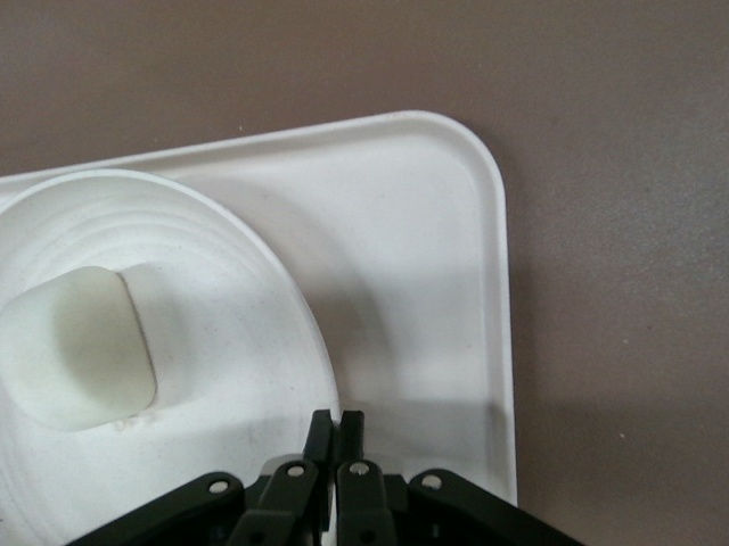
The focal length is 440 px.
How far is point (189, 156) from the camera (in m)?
0.186
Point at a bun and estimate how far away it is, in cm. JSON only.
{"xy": [76, 347], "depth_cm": 16.4}
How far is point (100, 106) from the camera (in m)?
0.215
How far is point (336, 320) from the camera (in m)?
0.174
